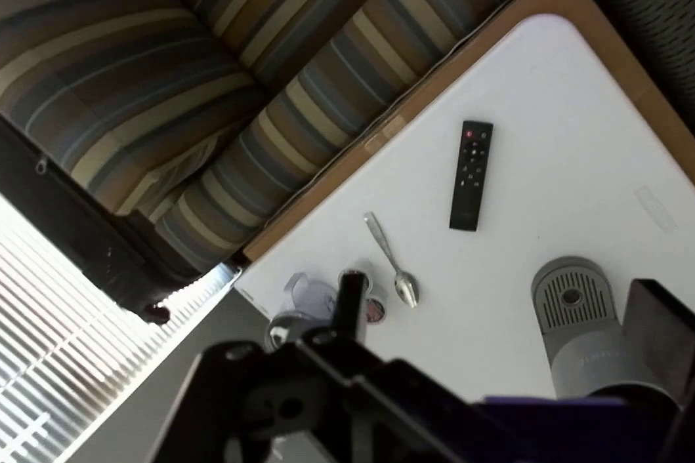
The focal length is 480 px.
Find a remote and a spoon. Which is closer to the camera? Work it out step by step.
Remote: pixel (476, 133), depth: about 63.1 cm
Spoon: pixel (406, 284), depth: about 74.1 cm
Depths: 63.1 < 74.1
Closer to the camera: remote
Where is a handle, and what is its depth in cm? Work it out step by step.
Pixel: (371, 220)
Edges: (366, 212), (398, 271)
Span in pixels = sqrt((398 - 366)^2 + (271 - 212)^2) = 67 px
Physical span: about 10.5 cm
Depth = focal length * physical span / span in pixels = 480 * 10.5 / 67 = 75.2 cm
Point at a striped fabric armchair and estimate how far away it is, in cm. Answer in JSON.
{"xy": [188, 102], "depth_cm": 70.5}
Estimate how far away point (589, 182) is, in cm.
65.2
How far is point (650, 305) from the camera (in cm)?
14.5
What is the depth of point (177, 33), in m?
0.767
